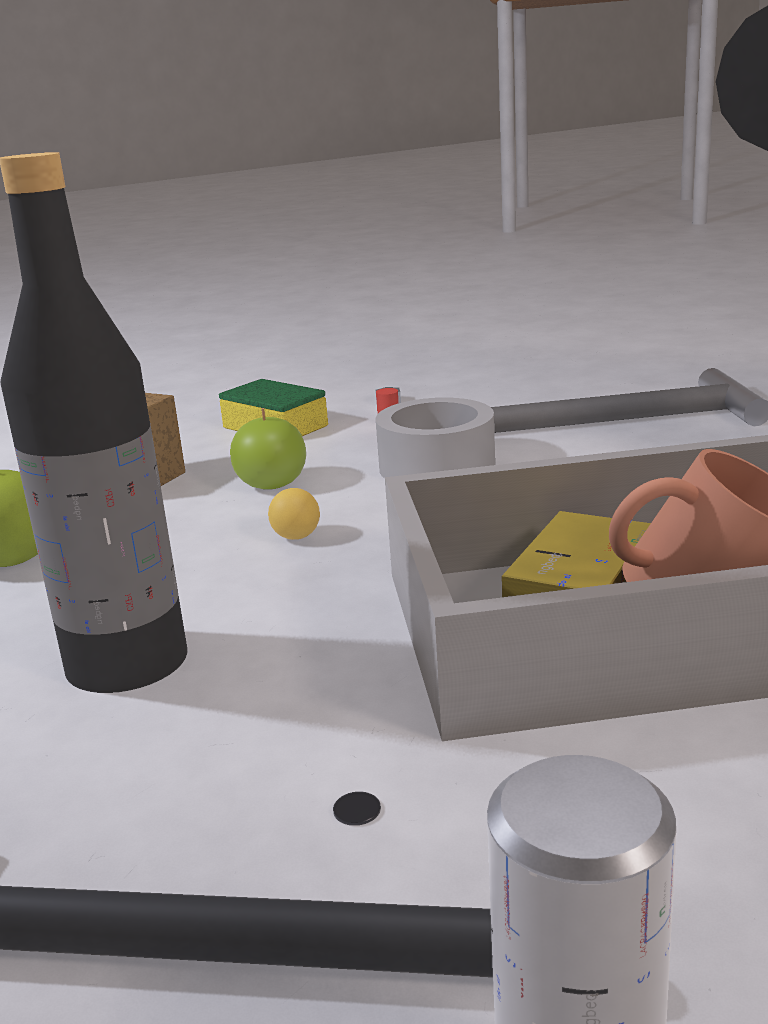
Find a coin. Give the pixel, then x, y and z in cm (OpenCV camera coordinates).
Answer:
[356, 808], at (-1.3, 14.3, 50.2)

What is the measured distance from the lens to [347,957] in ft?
1.319

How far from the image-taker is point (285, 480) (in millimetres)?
885

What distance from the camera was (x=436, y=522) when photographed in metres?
0.708

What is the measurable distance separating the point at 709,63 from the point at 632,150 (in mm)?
1813

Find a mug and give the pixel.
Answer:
(697, 520)

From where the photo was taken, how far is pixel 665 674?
55.2 cm

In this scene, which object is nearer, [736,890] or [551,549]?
[736,890]

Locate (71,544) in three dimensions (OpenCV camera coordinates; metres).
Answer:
(-0.174, 0.018, 0.579)

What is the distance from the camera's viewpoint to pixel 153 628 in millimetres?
614

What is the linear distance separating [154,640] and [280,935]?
0.813 ft

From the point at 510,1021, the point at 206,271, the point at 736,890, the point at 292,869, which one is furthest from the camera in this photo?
the point at 206,271

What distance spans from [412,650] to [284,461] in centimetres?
28.6

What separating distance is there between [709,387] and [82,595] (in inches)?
25.88

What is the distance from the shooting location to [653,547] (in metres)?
0.583

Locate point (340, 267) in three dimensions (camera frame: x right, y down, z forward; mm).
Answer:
(-80, -448, 1903)

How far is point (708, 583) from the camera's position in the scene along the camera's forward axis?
534 millimetres

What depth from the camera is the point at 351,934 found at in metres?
0.402

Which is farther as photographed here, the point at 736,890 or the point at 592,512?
the point at 592,512
